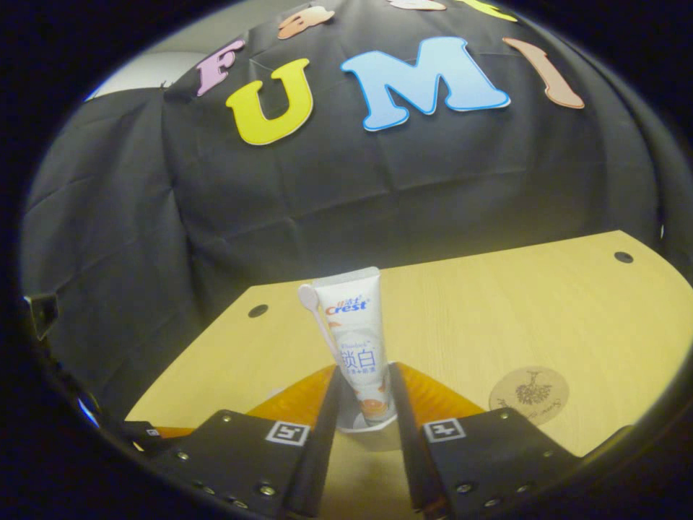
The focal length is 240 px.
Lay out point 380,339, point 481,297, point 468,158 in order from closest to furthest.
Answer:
point 380,339
point 481,297
point 468,158

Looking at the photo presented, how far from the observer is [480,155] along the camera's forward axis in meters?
0.428

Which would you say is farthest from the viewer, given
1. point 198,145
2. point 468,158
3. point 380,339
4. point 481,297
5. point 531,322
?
point 198,145

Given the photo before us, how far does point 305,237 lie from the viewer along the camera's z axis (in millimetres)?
678

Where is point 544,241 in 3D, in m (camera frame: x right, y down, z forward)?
(0.485, -0.068, 0.436)

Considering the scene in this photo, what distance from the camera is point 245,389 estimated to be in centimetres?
28.9

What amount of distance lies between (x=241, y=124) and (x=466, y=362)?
0.861m

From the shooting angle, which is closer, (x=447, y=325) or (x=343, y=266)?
(x=447, y=325)

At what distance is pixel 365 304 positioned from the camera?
0.415 ft

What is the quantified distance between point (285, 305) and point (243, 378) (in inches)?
9.72

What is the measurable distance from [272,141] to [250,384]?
67.6cm

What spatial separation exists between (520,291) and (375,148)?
0.465m

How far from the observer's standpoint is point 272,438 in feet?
0.180

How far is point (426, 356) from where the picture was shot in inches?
10.22

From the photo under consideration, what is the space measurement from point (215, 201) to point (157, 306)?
21.18 inches

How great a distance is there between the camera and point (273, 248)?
726 millimetres

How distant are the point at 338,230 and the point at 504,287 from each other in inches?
17.13

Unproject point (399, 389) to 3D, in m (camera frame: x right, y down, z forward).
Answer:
(0.028, 0.076, 0.105)

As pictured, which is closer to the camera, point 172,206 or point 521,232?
point 521,232

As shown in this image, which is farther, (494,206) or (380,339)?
(494,206)

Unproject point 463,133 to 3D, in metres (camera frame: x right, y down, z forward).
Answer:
(0.255, -0.334, 0.421)

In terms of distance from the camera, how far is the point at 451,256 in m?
0.547

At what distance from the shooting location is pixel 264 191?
0.661 m
